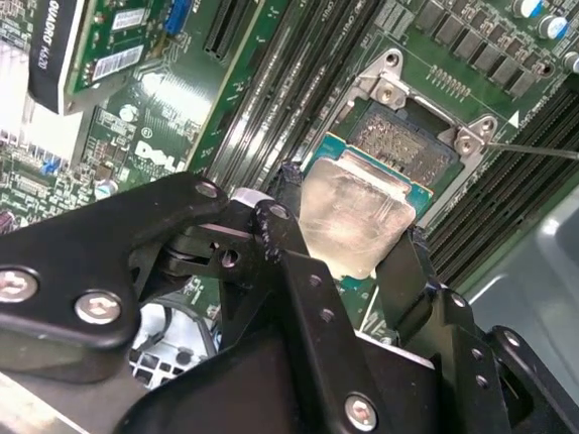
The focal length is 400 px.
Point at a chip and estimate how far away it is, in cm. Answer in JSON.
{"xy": [355, 207], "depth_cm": 14.2}
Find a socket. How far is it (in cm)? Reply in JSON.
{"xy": [409, 136], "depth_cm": 18.9}
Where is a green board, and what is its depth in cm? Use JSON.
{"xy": [152, 130], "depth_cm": 19.2}
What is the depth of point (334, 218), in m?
0.145
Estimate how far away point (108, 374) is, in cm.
6.0
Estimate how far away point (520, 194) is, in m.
0.204
